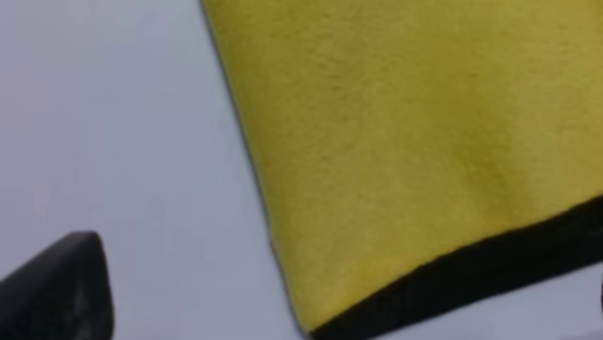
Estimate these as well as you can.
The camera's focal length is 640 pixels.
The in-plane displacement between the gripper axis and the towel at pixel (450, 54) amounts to 30 mm right and 11 mm up.
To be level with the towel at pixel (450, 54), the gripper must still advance 92 mm.
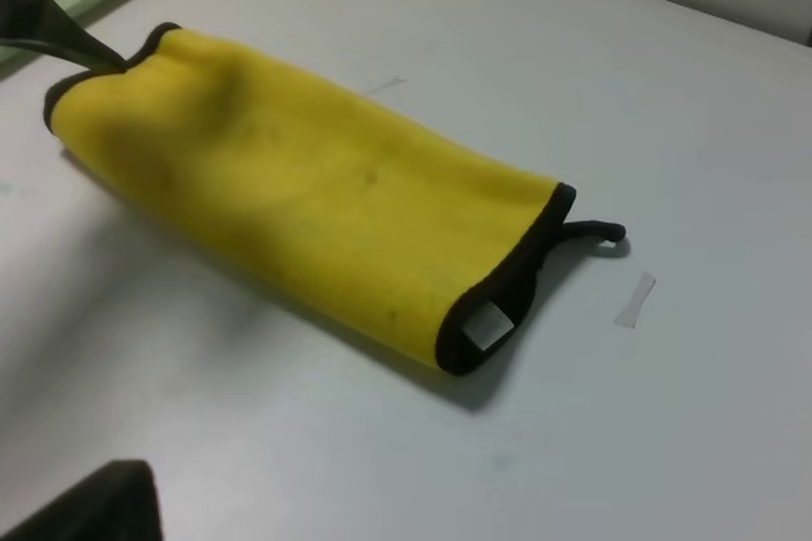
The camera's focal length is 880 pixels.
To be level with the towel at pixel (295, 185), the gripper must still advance 369 mm.
